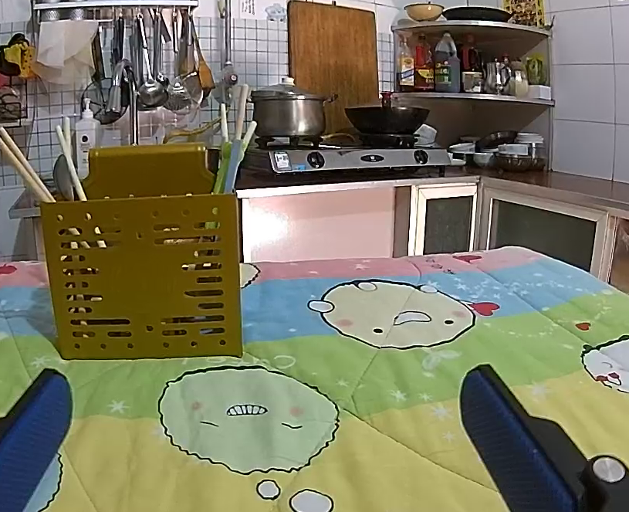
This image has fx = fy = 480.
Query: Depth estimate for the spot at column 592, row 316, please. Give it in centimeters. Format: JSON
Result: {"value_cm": 38.6}
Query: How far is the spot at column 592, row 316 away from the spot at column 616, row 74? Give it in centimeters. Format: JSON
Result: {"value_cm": 175.5}
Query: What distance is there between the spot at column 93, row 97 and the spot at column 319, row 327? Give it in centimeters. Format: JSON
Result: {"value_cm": 144.1}
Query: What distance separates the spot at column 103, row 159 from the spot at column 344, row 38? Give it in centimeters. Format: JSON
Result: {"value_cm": 176.5}
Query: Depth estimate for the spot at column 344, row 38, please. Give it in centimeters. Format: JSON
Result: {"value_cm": 189.9}
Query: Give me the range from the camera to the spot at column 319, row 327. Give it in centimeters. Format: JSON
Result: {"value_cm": 41.2}
